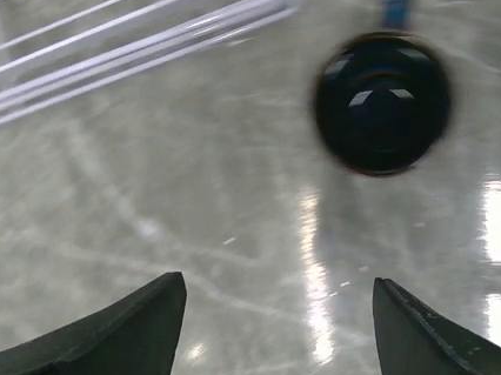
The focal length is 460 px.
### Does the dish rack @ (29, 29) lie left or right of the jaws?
left

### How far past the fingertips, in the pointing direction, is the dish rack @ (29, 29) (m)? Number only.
0.226

